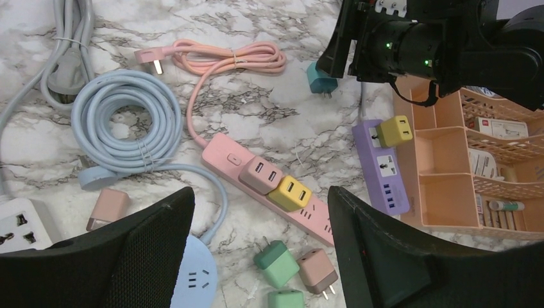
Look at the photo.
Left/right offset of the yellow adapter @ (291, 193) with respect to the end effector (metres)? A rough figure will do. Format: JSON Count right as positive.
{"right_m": 0.03}

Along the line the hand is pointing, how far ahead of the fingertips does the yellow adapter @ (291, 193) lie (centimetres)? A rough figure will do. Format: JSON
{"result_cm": 9}

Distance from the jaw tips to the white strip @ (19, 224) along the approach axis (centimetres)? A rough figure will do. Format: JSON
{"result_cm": 4}

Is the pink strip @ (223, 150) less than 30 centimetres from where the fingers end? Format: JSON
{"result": true}

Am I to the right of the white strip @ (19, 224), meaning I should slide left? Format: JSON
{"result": true}

